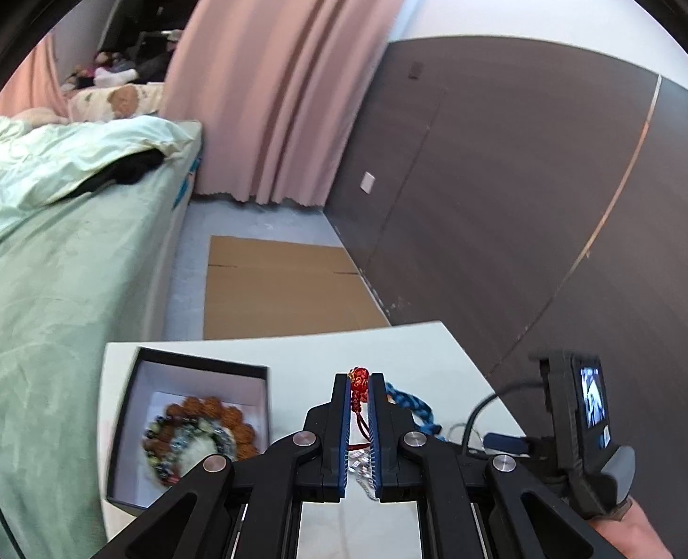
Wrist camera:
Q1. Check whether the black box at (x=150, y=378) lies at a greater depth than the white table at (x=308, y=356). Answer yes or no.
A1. No.

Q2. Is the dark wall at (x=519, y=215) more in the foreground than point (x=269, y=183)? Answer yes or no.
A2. Yes.

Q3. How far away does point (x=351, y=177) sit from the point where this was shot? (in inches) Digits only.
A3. 59.2

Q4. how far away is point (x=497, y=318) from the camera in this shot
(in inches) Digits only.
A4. 27.3

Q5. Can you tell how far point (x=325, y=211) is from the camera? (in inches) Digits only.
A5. 70.2

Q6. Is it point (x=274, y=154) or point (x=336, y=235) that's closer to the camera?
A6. point (x=274, y=154)

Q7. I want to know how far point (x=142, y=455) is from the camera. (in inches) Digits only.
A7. 5.5

